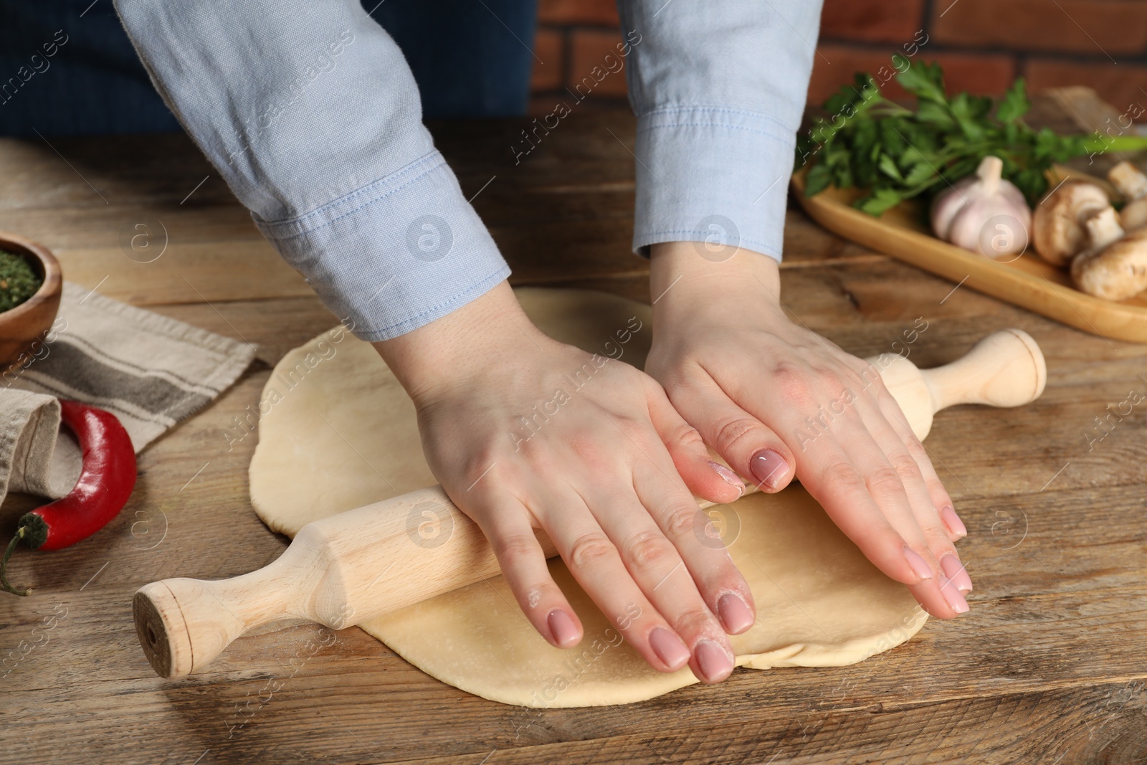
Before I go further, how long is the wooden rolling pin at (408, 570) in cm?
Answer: 33.7
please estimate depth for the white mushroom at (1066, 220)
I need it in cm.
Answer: 68.6
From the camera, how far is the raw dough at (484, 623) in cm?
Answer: 50.2
